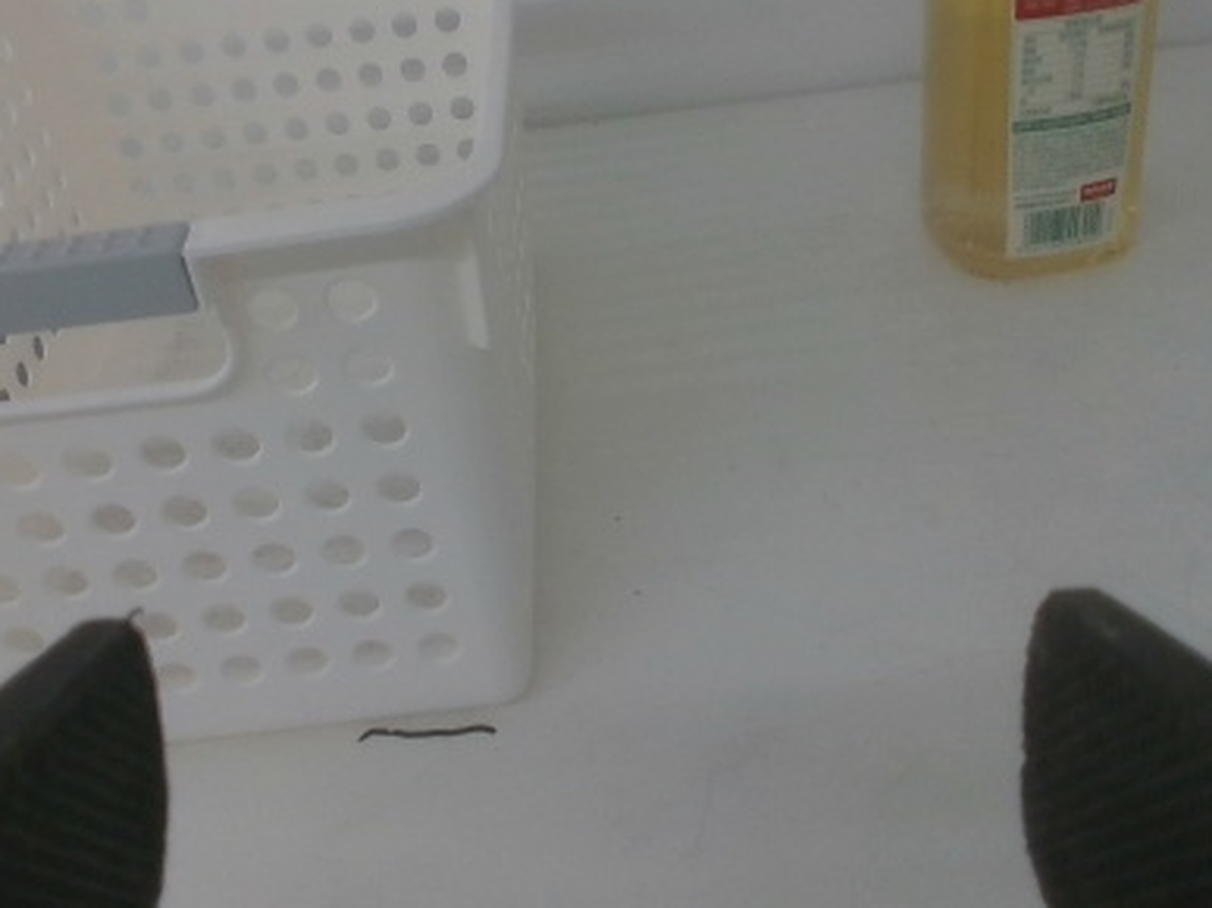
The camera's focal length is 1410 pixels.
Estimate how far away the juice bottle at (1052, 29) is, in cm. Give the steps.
Physical size ≈ 6.4 cm
Endpoints: (927, 26), (1156, 32)
Size in the image = √((1156 − 927)² + (32 − 26)²) = 229 px
Distance = focal length × physical size ÷ size in the image = 1410 × 6.4 ÷ 229 = 39.4 cm
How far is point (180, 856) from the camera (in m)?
0.314
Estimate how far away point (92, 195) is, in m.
0.514
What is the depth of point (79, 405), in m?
0.266
